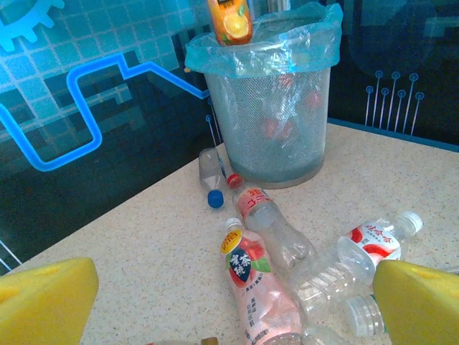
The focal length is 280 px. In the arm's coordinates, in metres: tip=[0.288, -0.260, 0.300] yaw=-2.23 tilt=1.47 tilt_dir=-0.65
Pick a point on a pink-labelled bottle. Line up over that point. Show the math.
Pink-labelled bottle: at (252, 282)
Spot straight below the gripper: below the image
Offset right in the image: about -0.012 m
Offset up in the image: about 0.158 m
Image right, in the arm's axes = (cos(yaw), sin(yaw)) = (cos(-2.23), sin(-2.23)) = (-0.612, -0.790)
Image up, in the arm's axes = (-sin(yaw), cos(yaw)) = (0.790, -0.612)
Move = offset right * image right + offset up * image up = -0.012 * (-0.612, -0.790) + 0.158 * (0.790, -0.612) = (0.132, -0.087) m
New position = tip + move = (0.288, -0.260) + (0.132, -0.087) = (0.420, -0.347) m
Length of the move = sqrt(0.132^2 + (-0.087)^2) = 0.158 m
Already lined up (within 0.02 m)? 0.158 >= 0.02, so no
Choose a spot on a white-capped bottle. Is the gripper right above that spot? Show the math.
White-capped bottle: at (378, 237)
Spot straight below the gripper: below the image
Offset right in the image: about 0.156 m
Offset up in the image: about 0.200 m
Image right, in the arm's axes = (cos(yaw), sin(yaw)) = (cos(-2.23), sin(-2.23)) = (-0.612, -0.790)
Image up, in the arm's axes = (-sin(yaw), cos(yaw)) = (0.790, -0.612)
Move = offset right * image right + offset up * image up = 0.156 * (-0.612, -0.790) + 0.200 * (0.790, -0.612) = (0.063, -0.246) m
New position = tip + move = (0.288, -0.260) + (0.063, -0.246) = (0.351, -0.506) m
Length of the move = sqrt(0.063^2 + (-0.246)^2) = 0.254 m
Lined up (within 0.02 m)? 0.254 >= 0.02, so no
